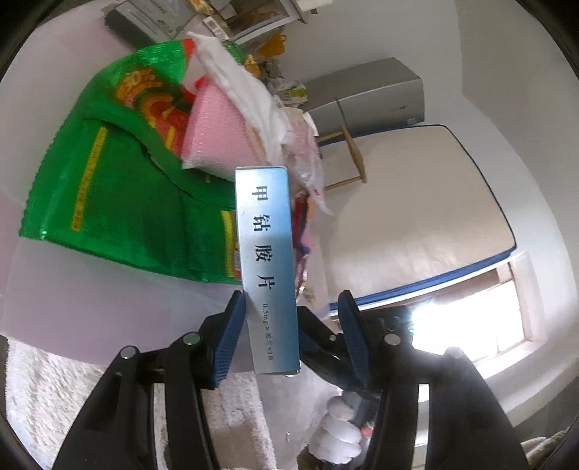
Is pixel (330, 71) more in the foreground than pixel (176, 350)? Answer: Nope.
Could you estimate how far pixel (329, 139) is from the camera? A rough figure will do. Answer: 198 cm.
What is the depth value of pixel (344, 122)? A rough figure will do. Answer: 191 cm.
